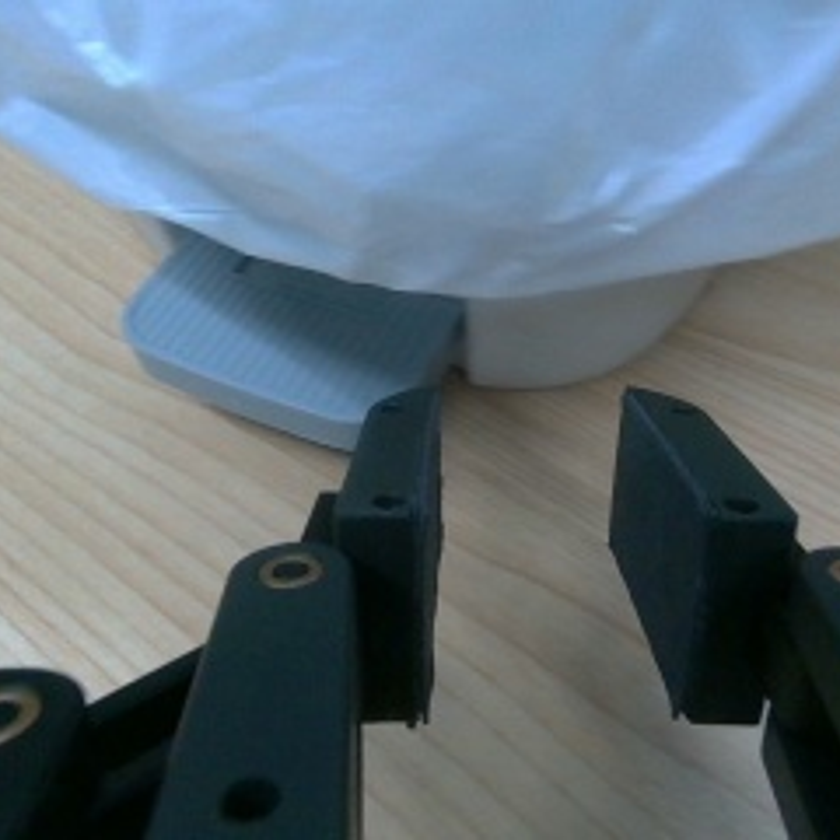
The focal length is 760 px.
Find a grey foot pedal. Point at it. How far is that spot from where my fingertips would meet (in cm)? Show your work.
Where the fingertips would meet: pixel (514, 463), depth ≈ 11.2 cm
Grey foot pedal: pixel (281, 341), depth ≈ 15.9 cm
Ahead = object depth - fingertip depth = 15.9 - 11.2 = 4.7 cm
Right of the fingertips ≈ -4.5 cm
Down from the fingertips ≈ -2.3 cm
Total distance = √(ahead² + right² + down²) = √(4.7² + (-4.5)² + (-2.3)²) = 6.9 cm
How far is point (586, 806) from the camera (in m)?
0.135
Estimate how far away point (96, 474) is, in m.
0.175
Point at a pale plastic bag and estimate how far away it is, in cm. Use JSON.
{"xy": [467, 148], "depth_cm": 8.4}
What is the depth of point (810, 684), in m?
0.069
